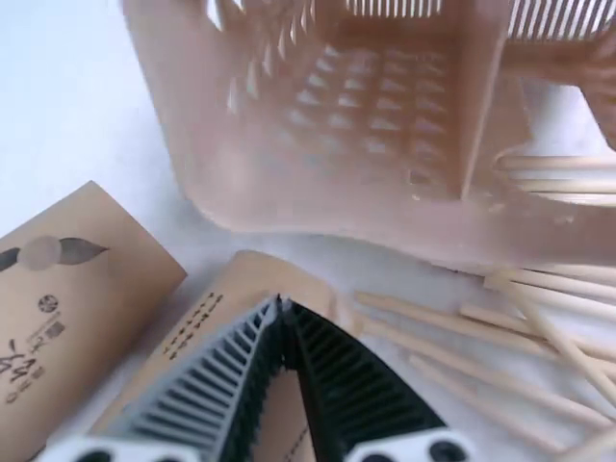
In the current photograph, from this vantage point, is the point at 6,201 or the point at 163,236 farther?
the point at 6,201

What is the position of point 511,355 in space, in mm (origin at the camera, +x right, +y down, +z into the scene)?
(73, 45, 157)

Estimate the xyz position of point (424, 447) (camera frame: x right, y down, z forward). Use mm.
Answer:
(19, 35, 72)

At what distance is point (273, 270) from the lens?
0.454 ft

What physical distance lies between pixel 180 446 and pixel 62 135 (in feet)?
0.704

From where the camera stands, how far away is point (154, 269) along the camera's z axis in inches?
6.11

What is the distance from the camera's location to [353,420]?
8.3 centimetres

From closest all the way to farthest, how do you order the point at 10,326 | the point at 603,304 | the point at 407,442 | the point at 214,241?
the point at 407,442 < the point at 10,326 < the point at 603,304 < the point at 214,241

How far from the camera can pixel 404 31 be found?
21.1cm

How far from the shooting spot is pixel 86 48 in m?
0.261

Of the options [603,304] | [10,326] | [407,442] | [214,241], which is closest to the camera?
[407,442]

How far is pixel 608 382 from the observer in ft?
0.468

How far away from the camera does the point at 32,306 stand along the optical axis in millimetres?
135

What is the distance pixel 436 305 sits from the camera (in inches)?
6.65

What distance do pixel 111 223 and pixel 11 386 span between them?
0.187ft

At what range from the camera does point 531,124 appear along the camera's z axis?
7.38 inches

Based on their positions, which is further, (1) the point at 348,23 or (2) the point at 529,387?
(1) the point at 348,23

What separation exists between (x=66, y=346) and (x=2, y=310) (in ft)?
0.070

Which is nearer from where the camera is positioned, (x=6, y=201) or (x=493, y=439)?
(x=493, y=439)

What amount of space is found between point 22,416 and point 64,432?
5.0 centimetres

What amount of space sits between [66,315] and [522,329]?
15.5 cm

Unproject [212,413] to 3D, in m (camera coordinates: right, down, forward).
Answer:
(-0.019, 0.036, 0.085)

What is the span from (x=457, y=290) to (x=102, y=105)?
8.17 inches
